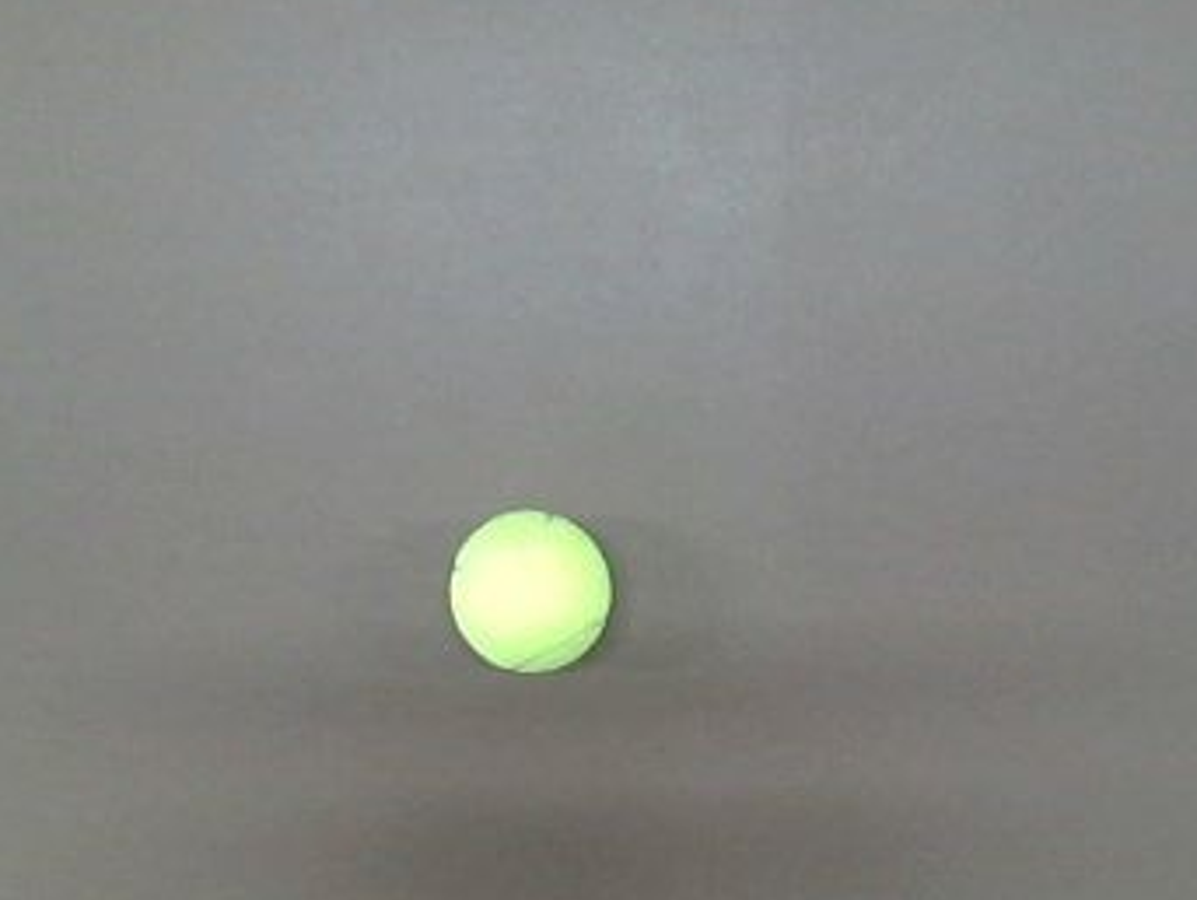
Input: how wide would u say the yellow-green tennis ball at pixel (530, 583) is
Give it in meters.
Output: I'd estimate 0.063 m.
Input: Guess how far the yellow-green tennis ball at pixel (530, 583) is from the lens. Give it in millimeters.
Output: The depth is 533 mm.
